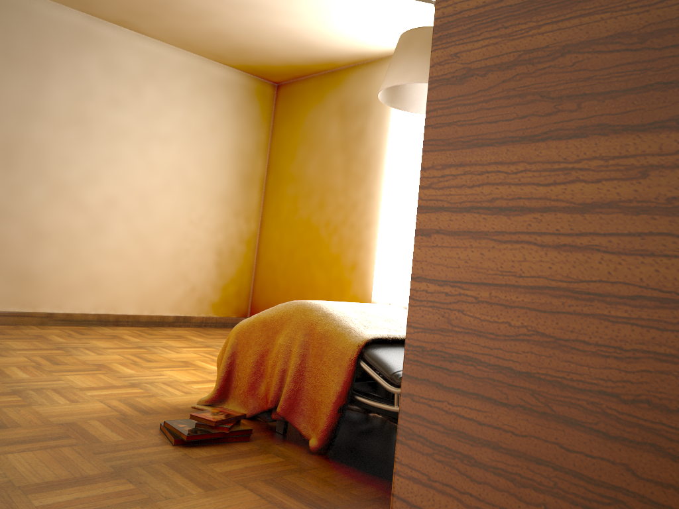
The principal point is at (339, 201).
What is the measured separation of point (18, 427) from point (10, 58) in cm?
325

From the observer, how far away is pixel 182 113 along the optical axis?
5283mm

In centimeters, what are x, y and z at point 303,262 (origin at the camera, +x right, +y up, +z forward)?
(-33, -54, 529)

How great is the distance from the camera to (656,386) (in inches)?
6.8

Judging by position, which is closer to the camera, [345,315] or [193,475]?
[193,475]

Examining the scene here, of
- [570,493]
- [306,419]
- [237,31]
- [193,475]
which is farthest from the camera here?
[237,31]

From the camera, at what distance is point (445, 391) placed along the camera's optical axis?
226 millimetres

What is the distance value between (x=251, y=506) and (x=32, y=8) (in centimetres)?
422

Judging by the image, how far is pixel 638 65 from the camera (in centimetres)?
19

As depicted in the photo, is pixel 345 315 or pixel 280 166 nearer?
pixel 345 315

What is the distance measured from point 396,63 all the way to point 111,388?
1.94m

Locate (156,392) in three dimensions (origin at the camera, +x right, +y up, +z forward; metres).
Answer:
(-0.85, -0.88, 2.71)

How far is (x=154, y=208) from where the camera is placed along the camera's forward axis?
16.7ft

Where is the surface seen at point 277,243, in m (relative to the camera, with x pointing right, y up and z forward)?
(-0.59, -0.40, 5.60)

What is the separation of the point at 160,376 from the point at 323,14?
106 inches

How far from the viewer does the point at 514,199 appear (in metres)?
0.22

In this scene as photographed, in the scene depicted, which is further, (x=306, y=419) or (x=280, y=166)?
(x=280, y=166)

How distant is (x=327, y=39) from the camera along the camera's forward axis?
4.71 meters

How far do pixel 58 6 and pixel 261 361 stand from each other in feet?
11.7

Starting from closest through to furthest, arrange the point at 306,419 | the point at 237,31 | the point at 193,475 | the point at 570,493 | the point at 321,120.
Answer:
the point at 570,493 < the point at 193,475 < the point at 306,419 < the point at 237,31 < the point at 321,120

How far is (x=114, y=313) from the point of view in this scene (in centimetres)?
483

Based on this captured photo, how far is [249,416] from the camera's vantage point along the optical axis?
2.39 meters

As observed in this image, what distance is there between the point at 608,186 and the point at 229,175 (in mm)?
5550
